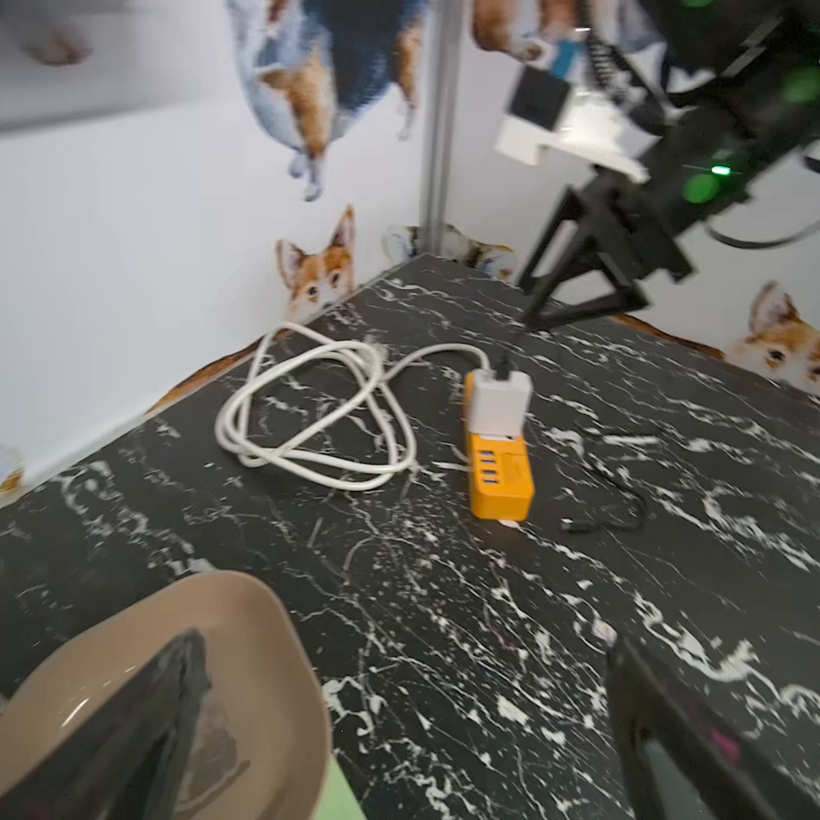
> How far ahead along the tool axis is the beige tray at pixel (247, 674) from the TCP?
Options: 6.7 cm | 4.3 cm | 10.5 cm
10.5 cm
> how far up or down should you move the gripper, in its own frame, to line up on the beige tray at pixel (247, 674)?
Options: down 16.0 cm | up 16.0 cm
down 16.0 cm
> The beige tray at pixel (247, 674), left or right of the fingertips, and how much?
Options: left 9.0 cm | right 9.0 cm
left 9.0 cm
